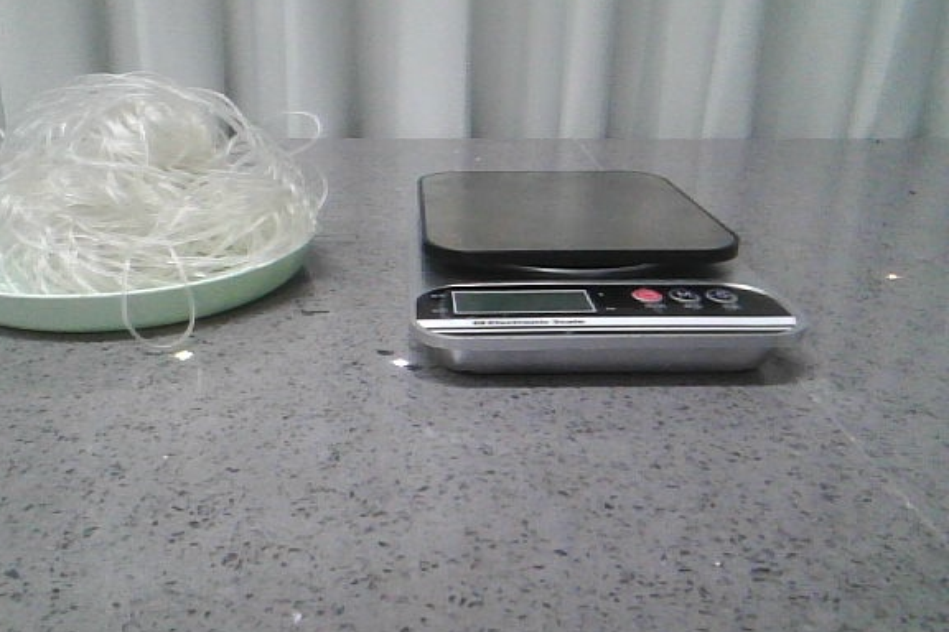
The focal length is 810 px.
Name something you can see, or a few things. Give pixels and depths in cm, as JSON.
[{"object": "white translucent vermicelli bundle", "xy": [119, 183], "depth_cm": 34.3}, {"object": "silver black kitchen scale", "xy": [565, 272], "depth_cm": 34.3}, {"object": "white pleated curtain", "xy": [381, 48], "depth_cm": 80.4}, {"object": "pale green round plate", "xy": [83, 282], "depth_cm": 34.4}]
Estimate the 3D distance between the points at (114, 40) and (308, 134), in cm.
22.7
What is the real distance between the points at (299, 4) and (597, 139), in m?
0.311
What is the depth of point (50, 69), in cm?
74.9
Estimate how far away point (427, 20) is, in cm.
73.1
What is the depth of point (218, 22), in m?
0.783
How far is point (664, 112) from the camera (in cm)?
81.6
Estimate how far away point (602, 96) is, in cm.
75.4
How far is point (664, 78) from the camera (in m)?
0.806
